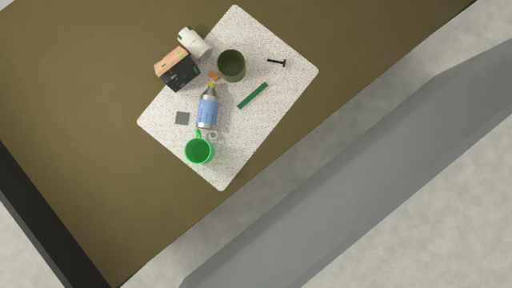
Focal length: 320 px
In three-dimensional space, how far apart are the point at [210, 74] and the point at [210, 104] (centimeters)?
13 centimetres
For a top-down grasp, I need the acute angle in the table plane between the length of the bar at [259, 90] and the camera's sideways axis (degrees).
41 degrees
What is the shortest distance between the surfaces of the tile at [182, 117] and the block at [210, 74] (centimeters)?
15 centimetres
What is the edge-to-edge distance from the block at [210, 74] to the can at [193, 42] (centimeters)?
4 centimetres
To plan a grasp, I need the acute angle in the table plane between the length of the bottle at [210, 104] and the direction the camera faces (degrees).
12 degrees
